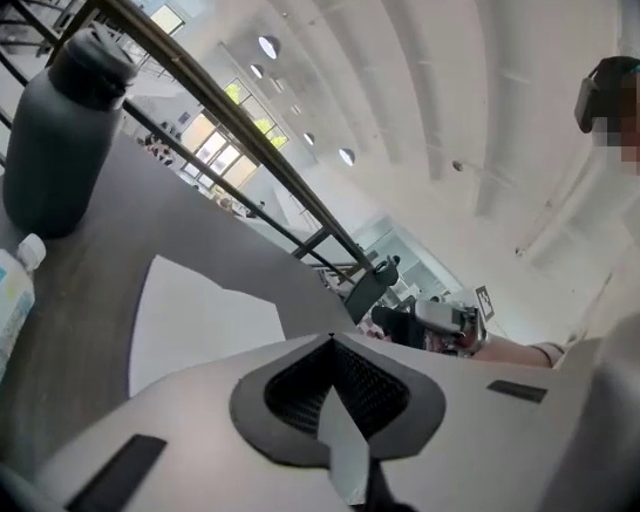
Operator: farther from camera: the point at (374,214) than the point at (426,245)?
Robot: yes
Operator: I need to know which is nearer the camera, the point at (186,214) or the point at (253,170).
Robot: It's the point at (186,214).
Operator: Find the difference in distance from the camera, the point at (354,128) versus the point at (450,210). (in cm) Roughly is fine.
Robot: About 135 cm further away.
